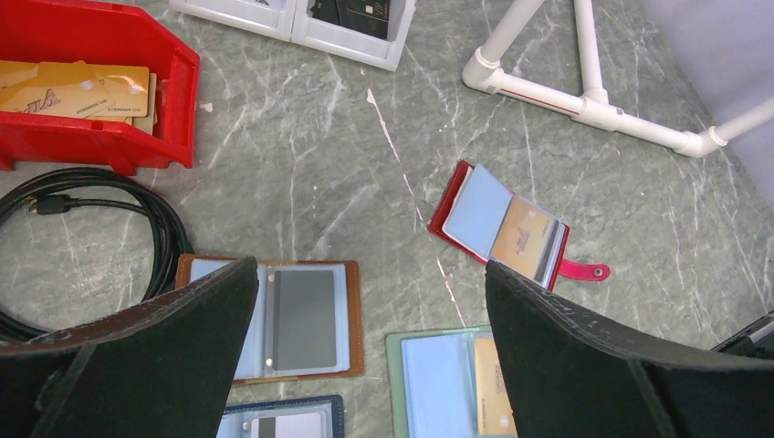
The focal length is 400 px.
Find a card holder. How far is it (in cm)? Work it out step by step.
Location: (266, 360)
Endpoints: (292, 261), (300, 378)
Size in pixels = √((300 - 292)² + (378 - 261)²) = 117 px
True size ≈ 10.0 cm
Depth = focal length · true size / size in pixels = 400 · 10.0 / 117 = 34.2 cm
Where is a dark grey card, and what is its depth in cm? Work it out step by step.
Location: (305, 300)
Endpoints: (304, 270), (304, 368)
Size in pixels = 368 - 270 = 98 px
True size ≈ 8.4 cm
Depth = focal length · true size / size in pixels = 400 · 8.4 / 98 = 34.3 cm
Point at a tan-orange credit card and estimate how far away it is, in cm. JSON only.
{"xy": [496, 414], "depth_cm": 37.0}
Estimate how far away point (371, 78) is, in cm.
47.2
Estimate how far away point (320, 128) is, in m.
0.428
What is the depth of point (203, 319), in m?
0.106
